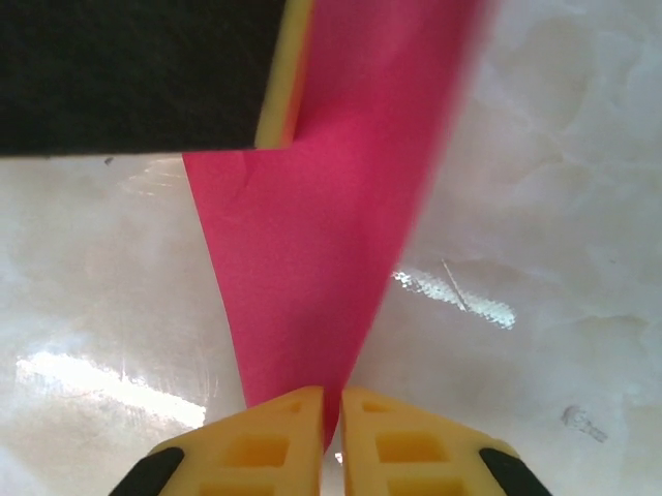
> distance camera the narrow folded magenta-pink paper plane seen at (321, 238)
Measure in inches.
3.9 in
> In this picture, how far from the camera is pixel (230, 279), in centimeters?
9.9 cm
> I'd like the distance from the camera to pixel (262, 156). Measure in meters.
0.098 m
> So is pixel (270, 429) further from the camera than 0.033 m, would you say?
yes
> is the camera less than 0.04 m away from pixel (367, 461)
no
